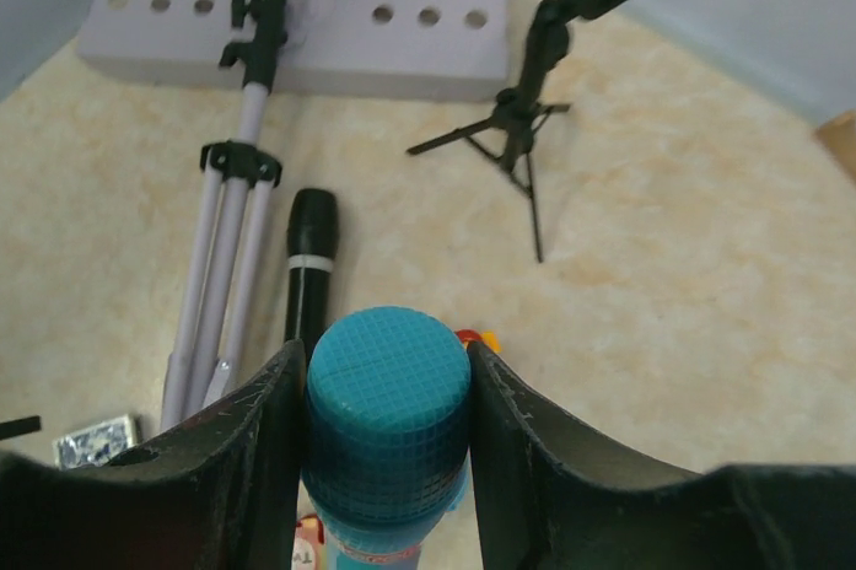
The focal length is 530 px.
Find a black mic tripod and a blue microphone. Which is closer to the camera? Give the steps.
Black mic tripod: pixel (526, 108), depth ≈ 38.5 cm
Blue microphone: pixel (388, 372), depth ≈ 11.9 cm
Depths: 11.9 < 38.5
Closer to the camera: blue microphone
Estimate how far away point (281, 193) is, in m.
0.494
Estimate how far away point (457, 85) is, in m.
0.486
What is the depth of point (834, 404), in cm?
42.1
